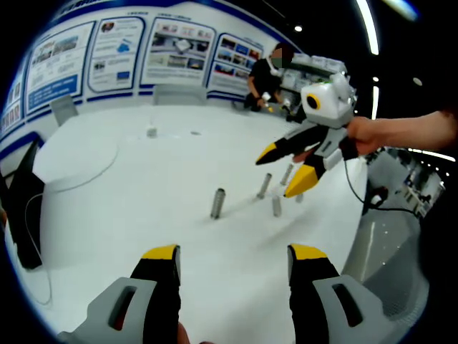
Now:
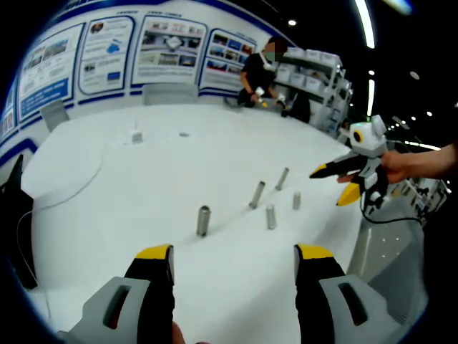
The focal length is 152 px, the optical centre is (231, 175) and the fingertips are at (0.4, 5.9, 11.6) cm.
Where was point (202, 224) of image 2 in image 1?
[216, 206]
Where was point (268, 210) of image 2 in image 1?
[274, 200]
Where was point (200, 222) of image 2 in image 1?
[215, 204]
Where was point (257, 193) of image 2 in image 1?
[264, 184]
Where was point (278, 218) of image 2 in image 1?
[283, 208]
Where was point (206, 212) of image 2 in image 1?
[221, 194]
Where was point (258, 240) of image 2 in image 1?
[265, 227]
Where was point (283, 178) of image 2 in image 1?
[288, 173]
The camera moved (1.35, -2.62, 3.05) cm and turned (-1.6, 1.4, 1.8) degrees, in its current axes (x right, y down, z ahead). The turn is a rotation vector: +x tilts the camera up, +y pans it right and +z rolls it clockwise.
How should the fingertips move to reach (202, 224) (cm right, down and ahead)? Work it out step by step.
Match in image 1: (216, 206)
Lens distortion: too large to triangulate
Depth ≈ 20.0 cm
Right of the camera ≈ -4.1 cm
Down from the camera ≈ 6.8 cm
From the fingertips = (right, down, depth) − fingertips = (-4.1, 6.8, 20.0) − (0.4, 5.9, 11.6) = (-4.5, 0.9, 8.4) cm
If I closed now, would that point be between the fingertips? no
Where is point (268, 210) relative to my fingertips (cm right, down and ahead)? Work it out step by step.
Match in image 1: (274, 200)
Lens distortion: small
Without the rotation = (274, 200) rotated by (1.6, -1.4, -1.8) degrees = (271, 194)
Parallax in y = 194 − 210 = -16 px
Pixels from centre = 194 − 175 = 19 px
Depth = (focal length × move down − pixels from centre × move ahead) / parallax = (152 × (-2.62) − 19 × 3.05) / (-16) = (-398.24 − 57.95) / (-16) = -456.19 / (-16) = 28.5 cm
Right of the camera ≈ 7.2 cm
Down from the camera ≈ 6.8 cm
From the fingertips = (right, down, depth) − fingertips = (7.2, 6.8, 28.5) − (0.4, 5.9, 11.6) = (6.8, 0.9, 16.9) cm
If I closed now, would that point be between the fingertips? no
